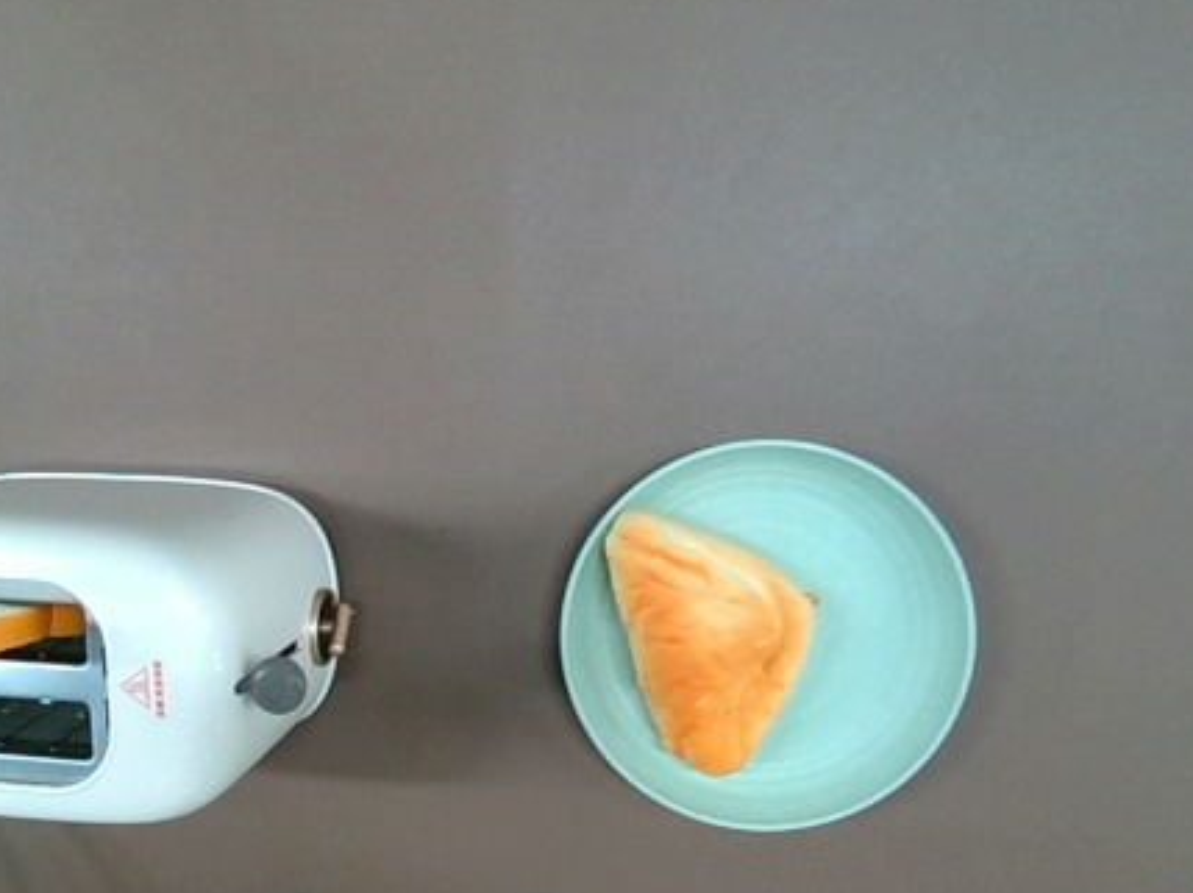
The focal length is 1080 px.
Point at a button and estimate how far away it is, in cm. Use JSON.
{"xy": [271, 685], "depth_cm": 44.0}
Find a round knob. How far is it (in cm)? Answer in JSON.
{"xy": [329, 627], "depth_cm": 54.1}
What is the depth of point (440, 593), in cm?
57.1
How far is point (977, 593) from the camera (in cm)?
52.4
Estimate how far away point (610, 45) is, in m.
0.506
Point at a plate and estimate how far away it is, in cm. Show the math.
Position in the image: (891, 727)
Edge pixels: (560, 635), (977, 635)
Size in pixels = 977 - 560 = 417 px
Physical size ≈ 20.2 cm
Distance = focal length * physical size / size in pixels = 1080 * 20.2 / 417 = 52.3 cm
